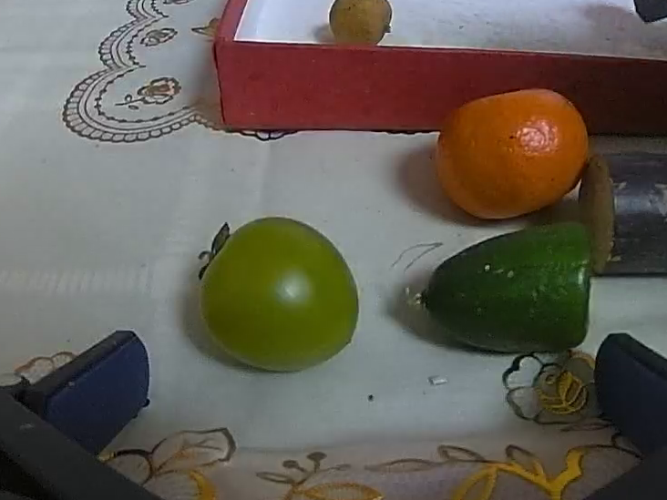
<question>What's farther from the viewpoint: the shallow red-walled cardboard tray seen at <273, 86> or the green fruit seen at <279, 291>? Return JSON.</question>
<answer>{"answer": "shallow red-walled cardboard tray"}</answer>
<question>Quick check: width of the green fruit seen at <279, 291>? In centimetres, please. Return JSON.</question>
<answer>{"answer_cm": 3.4}</answer>
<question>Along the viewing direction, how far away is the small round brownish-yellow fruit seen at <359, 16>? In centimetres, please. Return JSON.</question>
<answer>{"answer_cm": 28.0}</answer>
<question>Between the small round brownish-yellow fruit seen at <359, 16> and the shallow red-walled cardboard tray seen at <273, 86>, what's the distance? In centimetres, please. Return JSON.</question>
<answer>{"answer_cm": 6.8}</answer>
